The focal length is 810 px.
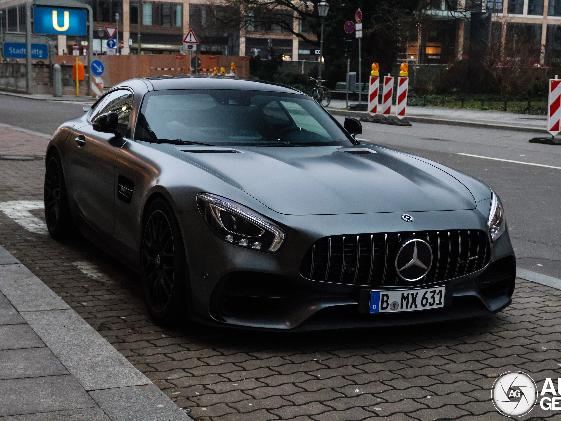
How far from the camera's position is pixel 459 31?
2817 inches

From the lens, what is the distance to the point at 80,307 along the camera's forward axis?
4.78m

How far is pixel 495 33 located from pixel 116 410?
3671 cm

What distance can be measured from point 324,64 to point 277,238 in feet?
125

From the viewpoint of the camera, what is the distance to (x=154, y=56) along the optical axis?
5058 centimetres

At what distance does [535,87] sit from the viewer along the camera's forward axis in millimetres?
30402

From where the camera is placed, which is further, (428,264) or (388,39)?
(388,39)

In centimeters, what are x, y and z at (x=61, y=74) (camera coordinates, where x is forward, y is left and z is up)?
(3595, 971, 601)

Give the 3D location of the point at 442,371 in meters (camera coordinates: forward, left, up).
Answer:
(3.82, -0.77, -0.76)

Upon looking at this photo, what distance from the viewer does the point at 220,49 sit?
7627cm

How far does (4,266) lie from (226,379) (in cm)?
239

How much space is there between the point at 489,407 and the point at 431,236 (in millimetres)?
964

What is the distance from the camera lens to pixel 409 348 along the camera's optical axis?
414cm

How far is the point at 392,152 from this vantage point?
5.41 m

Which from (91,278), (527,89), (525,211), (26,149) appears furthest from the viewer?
(527,89)

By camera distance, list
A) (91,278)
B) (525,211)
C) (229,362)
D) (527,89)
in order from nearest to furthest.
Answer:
(229,362) → (91,278) → (525,211) → (527,89)

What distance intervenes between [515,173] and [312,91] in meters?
19.5

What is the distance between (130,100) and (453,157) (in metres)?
8.87

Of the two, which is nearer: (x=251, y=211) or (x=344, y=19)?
(x=251, y=211)

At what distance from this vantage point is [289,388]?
141 inches

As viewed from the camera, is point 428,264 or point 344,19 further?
point 344,19

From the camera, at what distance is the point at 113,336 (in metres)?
4.27

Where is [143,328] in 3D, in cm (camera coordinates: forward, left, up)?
(441, 75, -64)
